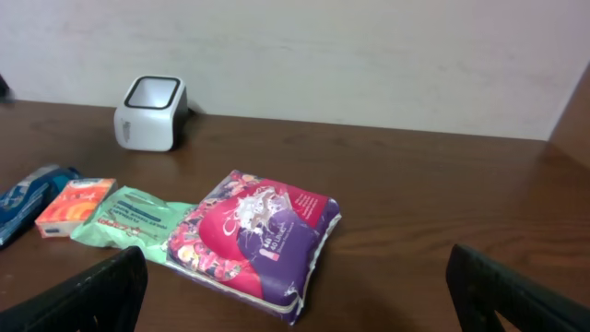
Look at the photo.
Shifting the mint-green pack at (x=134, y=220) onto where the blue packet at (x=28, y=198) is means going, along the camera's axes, 12.8 centimeters to the left, 1.9 centimeters up and 2.4 centimeters forward.
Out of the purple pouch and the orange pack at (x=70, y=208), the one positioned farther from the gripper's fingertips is the orange pack.
